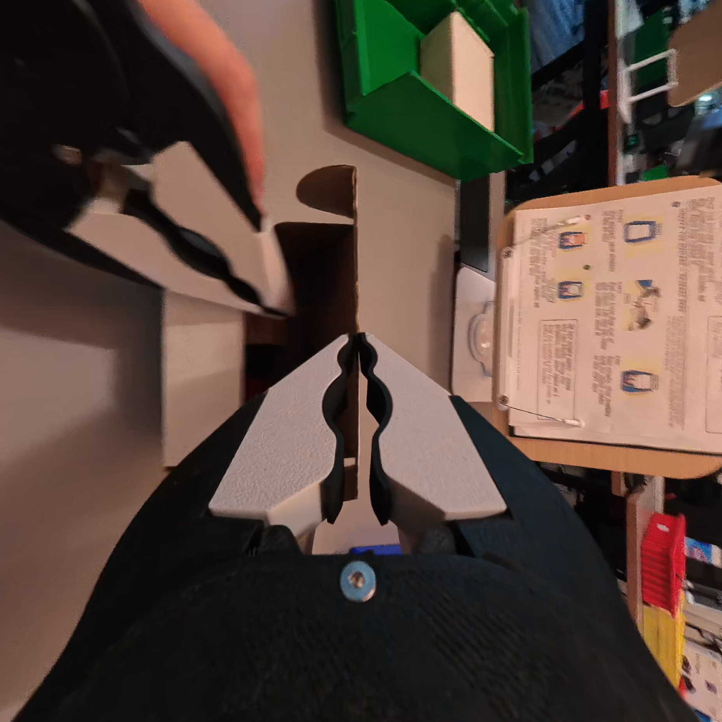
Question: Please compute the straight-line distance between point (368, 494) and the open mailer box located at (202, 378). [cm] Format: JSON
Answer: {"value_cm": 28.2}

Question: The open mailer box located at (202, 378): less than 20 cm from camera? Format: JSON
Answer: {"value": true}

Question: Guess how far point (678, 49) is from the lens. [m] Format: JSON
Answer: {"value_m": 1.316}

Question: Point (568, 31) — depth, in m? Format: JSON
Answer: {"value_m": 3.096}

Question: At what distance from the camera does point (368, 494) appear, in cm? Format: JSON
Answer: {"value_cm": 38.7}

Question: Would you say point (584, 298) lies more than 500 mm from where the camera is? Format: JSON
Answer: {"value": false}

